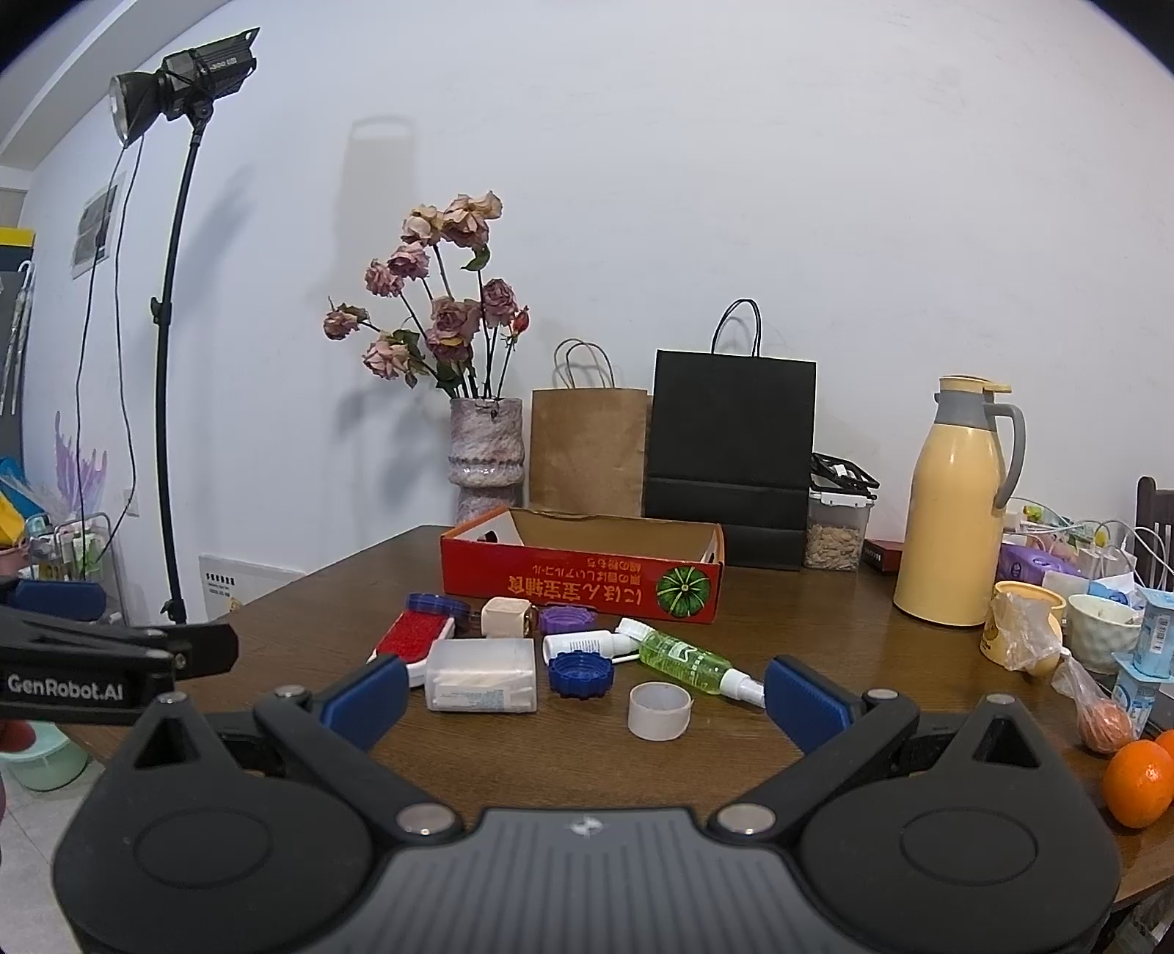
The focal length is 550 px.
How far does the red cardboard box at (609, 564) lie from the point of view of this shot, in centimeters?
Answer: 59.4
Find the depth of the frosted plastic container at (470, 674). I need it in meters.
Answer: 0.385
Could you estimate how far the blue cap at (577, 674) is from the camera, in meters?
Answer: 0.423
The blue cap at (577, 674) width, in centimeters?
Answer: 5.2
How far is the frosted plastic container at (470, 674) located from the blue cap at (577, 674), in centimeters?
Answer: 8.7
